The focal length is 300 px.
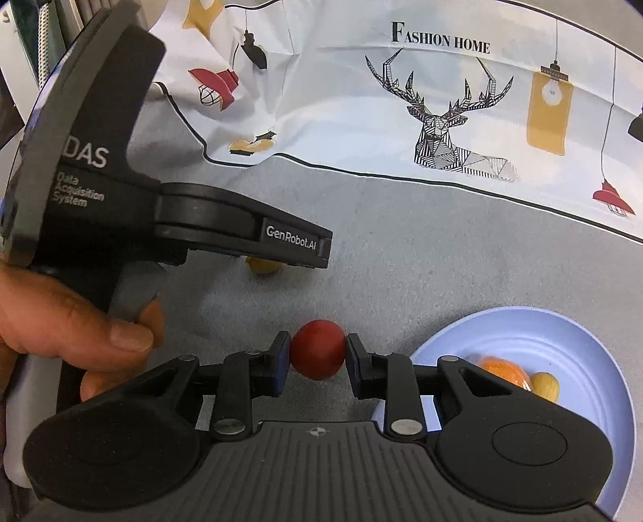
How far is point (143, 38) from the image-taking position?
0.062m

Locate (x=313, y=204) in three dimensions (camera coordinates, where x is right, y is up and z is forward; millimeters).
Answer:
(-5, 60, 274)

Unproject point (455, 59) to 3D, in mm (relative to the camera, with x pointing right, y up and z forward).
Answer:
(171, 263, 282)

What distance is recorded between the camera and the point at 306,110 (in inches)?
15.15

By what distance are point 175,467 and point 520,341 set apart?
0.675ft

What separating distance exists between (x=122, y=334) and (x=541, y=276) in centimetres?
27.6

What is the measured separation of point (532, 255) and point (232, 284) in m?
0.255

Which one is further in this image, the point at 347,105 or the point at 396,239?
the point at 347,105

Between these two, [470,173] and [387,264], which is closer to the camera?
[387,264]

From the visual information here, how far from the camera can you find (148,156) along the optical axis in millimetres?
249

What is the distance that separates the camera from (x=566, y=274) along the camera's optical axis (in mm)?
196

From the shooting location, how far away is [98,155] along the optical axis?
63 mm

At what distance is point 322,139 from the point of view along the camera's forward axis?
328mm

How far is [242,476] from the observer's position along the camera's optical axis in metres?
0.043

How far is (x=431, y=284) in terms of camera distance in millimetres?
213

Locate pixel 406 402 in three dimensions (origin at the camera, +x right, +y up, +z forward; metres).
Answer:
(0.022, -0.033, 0.068)

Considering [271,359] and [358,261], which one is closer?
[271,359]

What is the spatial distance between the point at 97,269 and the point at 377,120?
360 millimetres

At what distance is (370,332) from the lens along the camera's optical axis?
199mm

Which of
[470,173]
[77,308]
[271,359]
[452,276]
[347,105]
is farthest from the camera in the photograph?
[347,105]

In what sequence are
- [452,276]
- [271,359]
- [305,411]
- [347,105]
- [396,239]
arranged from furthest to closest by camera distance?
[347,105]
[396,239]
[452,276]
[305,411]
[271,359]

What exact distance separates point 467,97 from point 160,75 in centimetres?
36.5

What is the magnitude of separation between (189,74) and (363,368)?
339 millimetres
